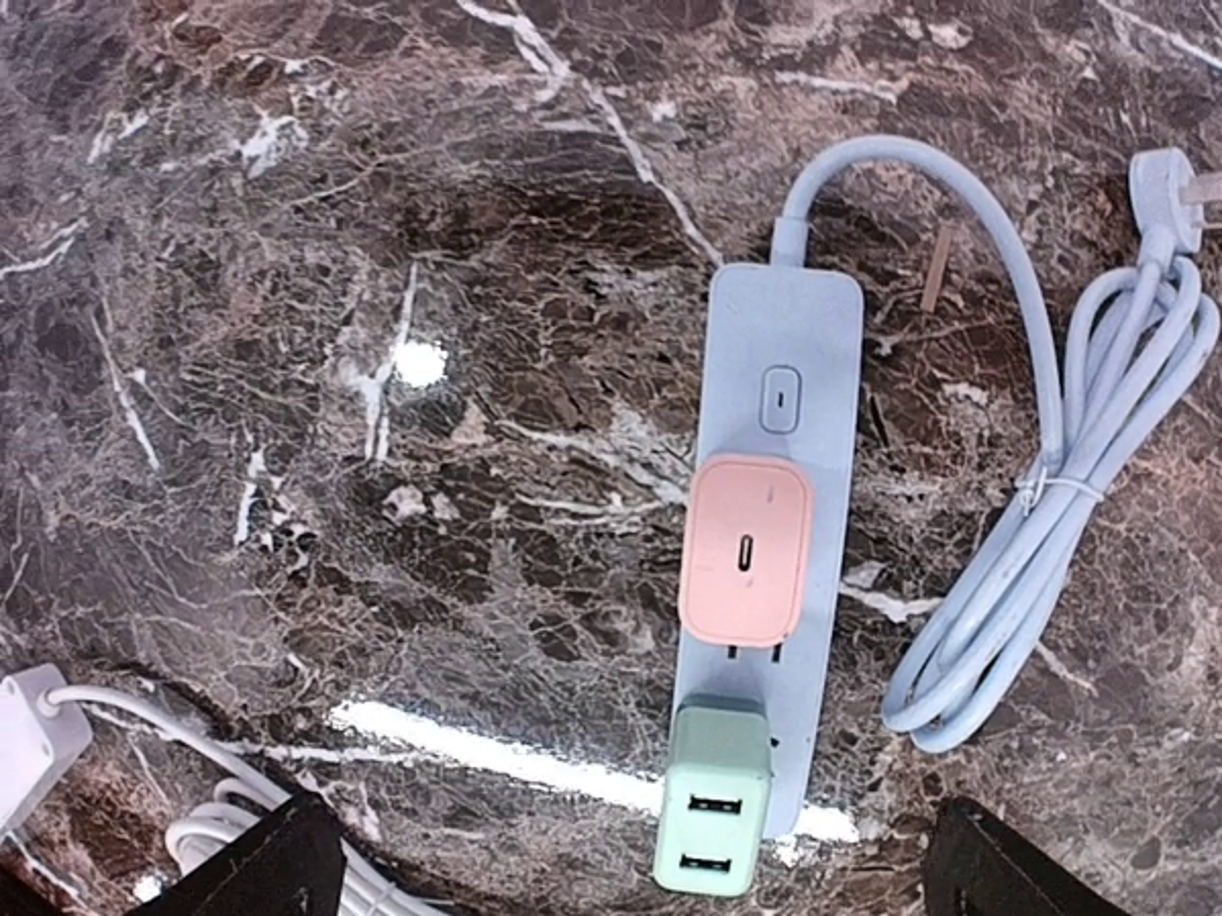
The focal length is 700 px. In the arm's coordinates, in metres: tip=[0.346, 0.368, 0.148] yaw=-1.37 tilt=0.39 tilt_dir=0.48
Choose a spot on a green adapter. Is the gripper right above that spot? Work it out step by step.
Green adapter: at (719, 774)
Where the gripper would land: (679, 646)
Error right in the image ≈ 0.013 m
Error up in the image ≈ -0.018 m
Image right, in the arm's axes = (cos(yaw), sin(yaw)) = (cos(-1.37), sin(-1.37)) = (0.199, -0.980)
Image up, in the arm's axes = (-sin(yaw), cos(yaw)) = (0.980, 0.199)
Move = error right × image right + error up × image up = 0.013 × (0.199, -0.980) + (-0.018) × (0.980, 0.199) = (-0.015, -0.016) m
New position = tip + move = (0.346, 0.368) + (-0.015, -0.016) = (0.331, 0.352) m
Distance to move = √((-0.015)² + (-0.016)²) = 0.022 m
Lined up (within 0.02 m)? 0.022 ≥ 0.02, so no
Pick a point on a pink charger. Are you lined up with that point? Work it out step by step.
Pink charger: at (749, 500)
Where the gripper would land: (679, 646)
Error right in the image ≈ 0.018 m
Error up in the image ≈ 0.046 m
Image right, in the arm's axes = (cos(yaw), sin(yaw)) = (cos(-1.37), sin(-1.37)) = (0.199, -0.980)
Image up, in the arm's axes = (-sin(yaw), cos(yaw)) = (0.980, 0.199)
Move = error right × image right + error up × image up = 0.018 × (0.199, -0.980) + 0.046 × (0.980, 0.199) = (0.049, -0.008) m
New position = tip + move = (0.346, 0.368) + (0.049, -0.008) = (0.395, 0.360) m
Distance to move = √(0.049² + (-0.008)²) = 0.050 m
Lined up (within 0.02 m)? 0.050 ≥ 0.02, so no
